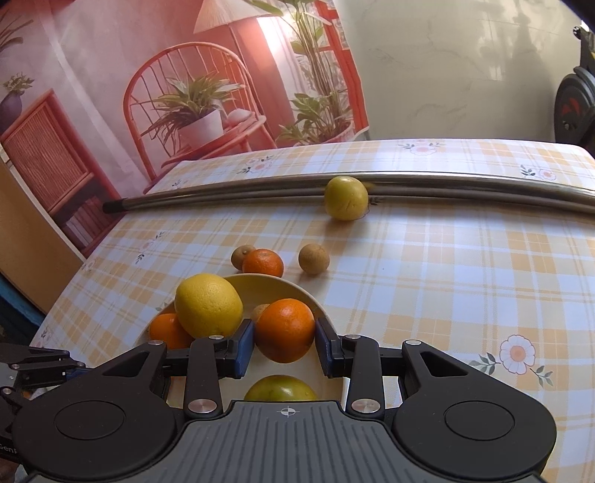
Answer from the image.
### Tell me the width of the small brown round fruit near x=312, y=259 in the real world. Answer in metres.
0.026 meters

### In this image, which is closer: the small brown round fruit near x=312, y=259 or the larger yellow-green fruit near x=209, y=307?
the larger yellow-green fruit

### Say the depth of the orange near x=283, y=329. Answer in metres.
0.127 meters

